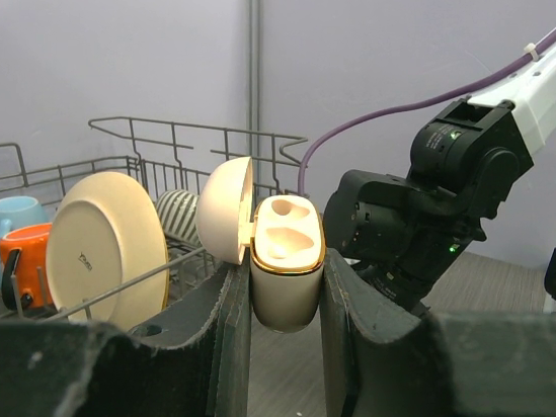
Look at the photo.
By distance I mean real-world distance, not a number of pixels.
Question: What is the Euclidean distance between pixel 292,38 and pixel 432,58? A rough figure will do.
Answer: about 34cm

Question: What's the distance to pixel 47,270 from the camera position? A rough figure will do.
Answer: about 45cm

Question: Please identify which of pixel 66,279 and pixel 515,272 is nearest the camera.
Answer: pixel 66,279

